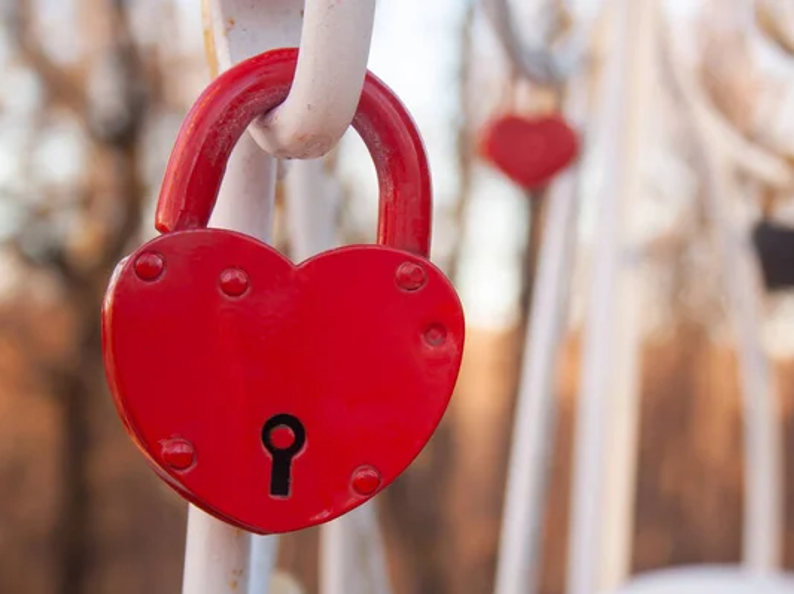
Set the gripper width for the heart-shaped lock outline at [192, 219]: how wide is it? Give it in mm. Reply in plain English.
The real-world width of the heart-shaped lock outline at [192, 219] is close to 54 mm.
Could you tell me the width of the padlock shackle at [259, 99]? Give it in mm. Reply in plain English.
The breadth of the padlock shackle at [259, 99] is about 41 mm.
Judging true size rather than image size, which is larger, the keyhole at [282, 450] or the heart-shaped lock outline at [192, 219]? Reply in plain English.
For the keyhole at [282, 450] versus the heart-shaped lock outline at [192, 219], the larger object is the heart-shaped lock outline.
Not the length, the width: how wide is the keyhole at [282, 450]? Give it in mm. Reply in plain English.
Side to side, the width of the keyhole at [282, 450] is about 6 mm.
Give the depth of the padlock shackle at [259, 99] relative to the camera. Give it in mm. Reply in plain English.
The padlock shackle at [259, 99] lies at roughly 240 mm from the camera.
